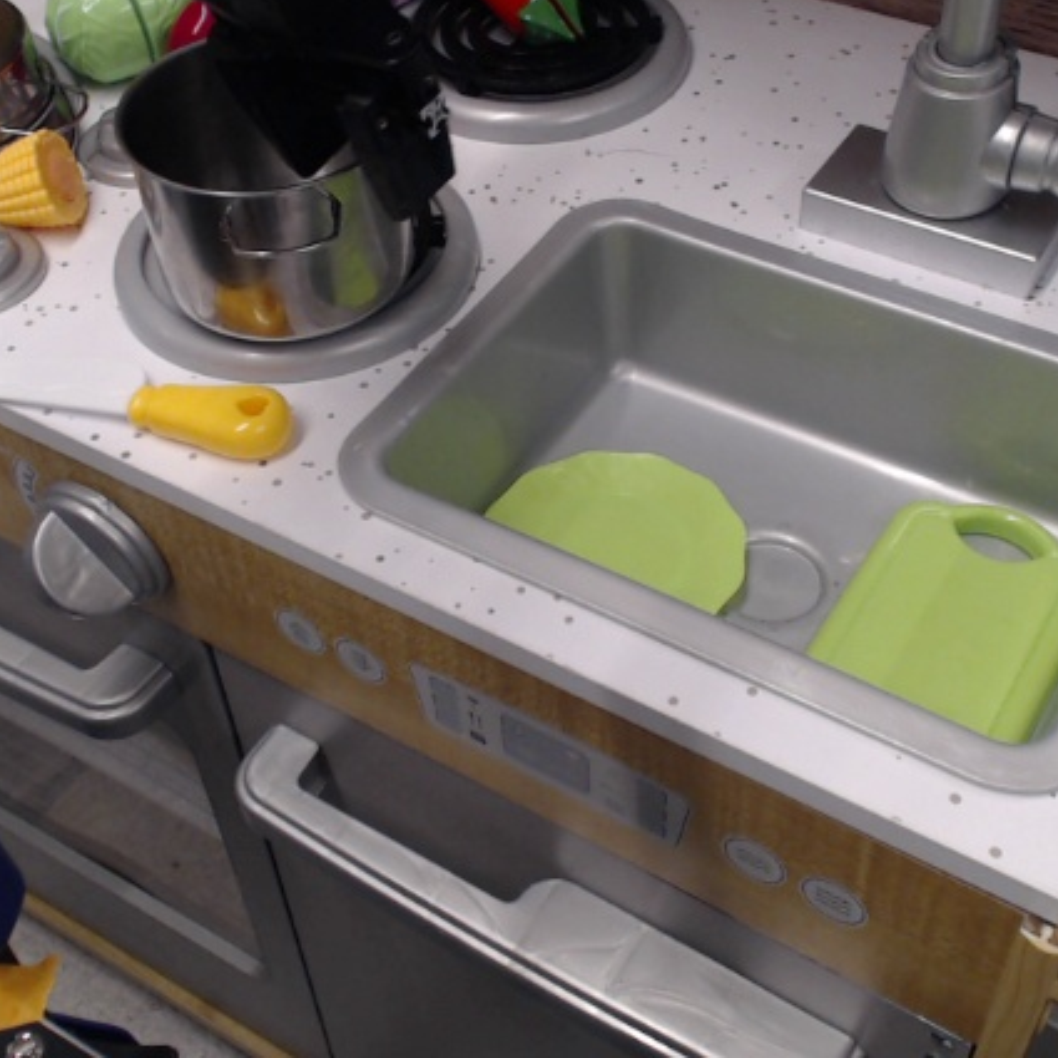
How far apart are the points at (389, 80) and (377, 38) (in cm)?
1.3
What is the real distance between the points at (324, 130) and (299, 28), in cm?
7.4
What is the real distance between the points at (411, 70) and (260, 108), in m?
0.078
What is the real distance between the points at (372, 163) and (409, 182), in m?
0.020
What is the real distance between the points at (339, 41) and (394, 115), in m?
0.026
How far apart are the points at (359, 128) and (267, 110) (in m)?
0.059
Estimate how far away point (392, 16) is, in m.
0.428
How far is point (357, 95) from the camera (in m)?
0.434
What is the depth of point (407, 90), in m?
0.426
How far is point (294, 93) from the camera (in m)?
0.485
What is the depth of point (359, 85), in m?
0.436
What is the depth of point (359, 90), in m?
0.435
